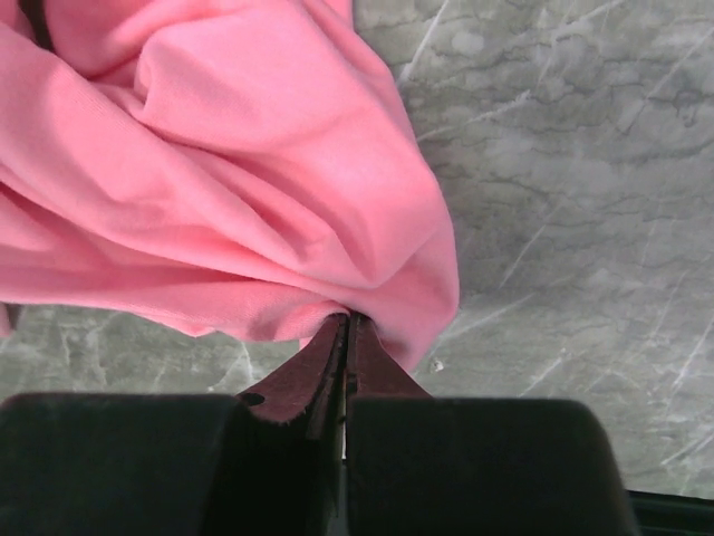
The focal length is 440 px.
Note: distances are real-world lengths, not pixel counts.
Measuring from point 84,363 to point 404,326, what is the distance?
158mm

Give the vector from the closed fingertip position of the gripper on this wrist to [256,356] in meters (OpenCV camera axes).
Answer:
(-0.045, 0.023, 0.053)

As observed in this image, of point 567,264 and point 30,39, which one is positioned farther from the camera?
point 567,264

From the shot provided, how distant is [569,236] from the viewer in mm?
170

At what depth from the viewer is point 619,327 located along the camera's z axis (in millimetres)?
191

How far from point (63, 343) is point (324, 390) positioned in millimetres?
178

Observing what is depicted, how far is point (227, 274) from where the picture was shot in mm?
145

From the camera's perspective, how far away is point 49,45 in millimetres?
133

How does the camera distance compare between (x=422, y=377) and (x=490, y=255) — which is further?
(x=422, y=377)

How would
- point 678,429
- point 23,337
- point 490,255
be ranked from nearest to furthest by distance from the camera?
point 490,255 < point 23,337 < point 678,429

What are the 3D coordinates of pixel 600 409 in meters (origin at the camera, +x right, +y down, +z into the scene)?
(0.116, 0.071, 0.215)

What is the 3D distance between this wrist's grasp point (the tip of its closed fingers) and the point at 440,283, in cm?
3.4

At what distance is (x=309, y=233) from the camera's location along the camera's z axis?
0.138 metres

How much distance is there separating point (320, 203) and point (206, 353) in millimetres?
105

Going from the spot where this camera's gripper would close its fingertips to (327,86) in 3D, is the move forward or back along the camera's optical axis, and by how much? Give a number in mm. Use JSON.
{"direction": "back", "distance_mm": 24}

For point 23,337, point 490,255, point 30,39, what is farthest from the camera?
point 23,337

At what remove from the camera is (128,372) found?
208 mm

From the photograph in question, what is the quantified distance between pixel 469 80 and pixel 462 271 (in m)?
0.072

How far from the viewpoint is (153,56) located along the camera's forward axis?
0.120 metres

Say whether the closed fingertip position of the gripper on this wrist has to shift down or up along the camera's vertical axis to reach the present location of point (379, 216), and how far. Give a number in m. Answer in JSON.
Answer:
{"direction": "up", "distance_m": 0.034}

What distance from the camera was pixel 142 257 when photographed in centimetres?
14.4

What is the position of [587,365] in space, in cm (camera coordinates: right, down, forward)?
(10.2, 4.6, 20.2)

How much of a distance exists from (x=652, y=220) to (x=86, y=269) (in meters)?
0.204

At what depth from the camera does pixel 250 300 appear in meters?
0.142

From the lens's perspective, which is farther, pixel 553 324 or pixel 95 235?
pixel 553 324

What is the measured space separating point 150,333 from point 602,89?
204 millimetres

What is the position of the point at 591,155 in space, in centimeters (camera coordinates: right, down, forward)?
(8.0, -3.9, 15.5)
